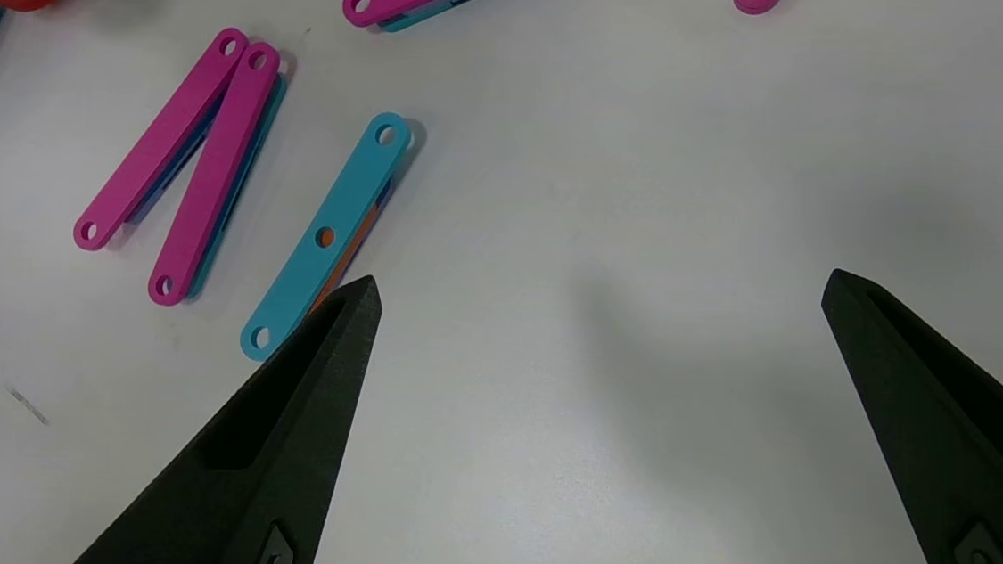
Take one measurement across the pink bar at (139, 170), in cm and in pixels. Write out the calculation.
Actual size ≈ 12.9 cm
Opposite edges: (81, 248), (243, 34)
Size in the image = √((243 - 81)² + (248 - 34)²) = 268 px
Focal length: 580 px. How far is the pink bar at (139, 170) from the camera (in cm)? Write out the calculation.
Distance = focal length × actual size / size in the image = 580 × 12.9 / 268 = 27.9 cm
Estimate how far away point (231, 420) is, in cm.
8.3
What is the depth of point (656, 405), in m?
0.21
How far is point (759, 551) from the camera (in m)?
0.19
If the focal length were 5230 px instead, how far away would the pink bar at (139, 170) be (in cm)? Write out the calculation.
Distance = focal length × actual size / size in the image = 5230 × 12.9 / 268 = 251.7 cm
